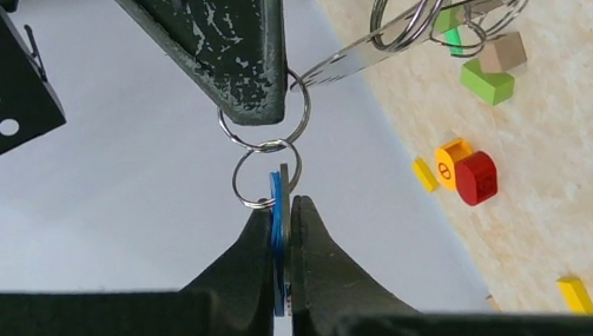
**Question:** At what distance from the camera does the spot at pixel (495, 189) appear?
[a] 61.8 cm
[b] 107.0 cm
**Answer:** a

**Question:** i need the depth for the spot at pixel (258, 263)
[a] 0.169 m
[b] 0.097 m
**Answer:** b

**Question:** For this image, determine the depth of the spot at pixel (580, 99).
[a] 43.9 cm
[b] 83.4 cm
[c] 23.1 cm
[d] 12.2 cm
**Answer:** a

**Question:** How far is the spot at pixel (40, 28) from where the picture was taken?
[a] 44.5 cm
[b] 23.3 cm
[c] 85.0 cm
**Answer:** c

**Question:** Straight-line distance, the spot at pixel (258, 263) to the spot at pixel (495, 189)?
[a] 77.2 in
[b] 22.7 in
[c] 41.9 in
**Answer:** b

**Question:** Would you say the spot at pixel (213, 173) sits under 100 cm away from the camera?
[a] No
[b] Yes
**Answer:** b

